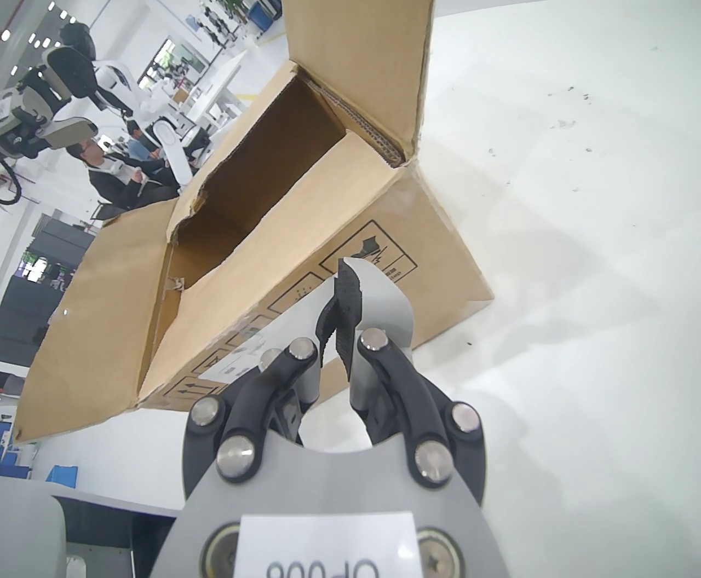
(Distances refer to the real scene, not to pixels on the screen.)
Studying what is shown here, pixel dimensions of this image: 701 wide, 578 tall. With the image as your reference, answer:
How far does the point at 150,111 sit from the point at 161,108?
84 mm

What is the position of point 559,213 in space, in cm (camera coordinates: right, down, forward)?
(17.6, -5.4, 19.6)

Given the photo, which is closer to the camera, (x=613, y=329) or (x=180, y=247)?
(x=613, y=329)

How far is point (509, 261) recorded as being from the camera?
0.207 metres

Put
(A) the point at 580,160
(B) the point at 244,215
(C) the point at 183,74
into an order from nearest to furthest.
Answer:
(A) the point at 580,160
(B) the point at 244,215
(C) the point at 183,74

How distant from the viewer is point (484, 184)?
248 millimetres

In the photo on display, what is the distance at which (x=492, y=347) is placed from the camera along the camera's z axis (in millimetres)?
193

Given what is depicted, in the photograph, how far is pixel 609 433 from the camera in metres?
0.135

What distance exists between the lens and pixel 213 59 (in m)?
4.755

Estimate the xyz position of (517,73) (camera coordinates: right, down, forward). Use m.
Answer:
(0.202, -0.232, 0.269)

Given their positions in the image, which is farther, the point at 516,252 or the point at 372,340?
the point at 516,252

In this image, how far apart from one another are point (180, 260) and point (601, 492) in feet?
1.275

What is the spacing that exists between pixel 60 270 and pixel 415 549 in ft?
18.324

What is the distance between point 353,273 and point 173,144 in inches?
92.12

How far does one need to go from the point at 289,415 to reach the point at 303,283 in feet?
0.243

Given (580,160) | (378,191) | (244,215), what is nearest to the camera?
(378,191)

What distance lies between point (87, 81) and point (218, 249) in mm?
254

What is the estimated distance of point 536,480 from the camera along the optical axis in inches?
5.83

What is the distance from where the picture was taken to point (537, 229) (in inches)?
7.98

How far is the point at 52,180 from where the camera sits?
13.357 ft

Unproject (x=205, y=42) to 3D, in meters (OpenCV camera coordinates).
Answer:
(-2.452, -4.477, 4.630)

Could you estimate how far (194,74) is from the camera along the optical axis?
4.725 m

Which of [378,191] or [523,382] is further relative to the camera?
[523,382]
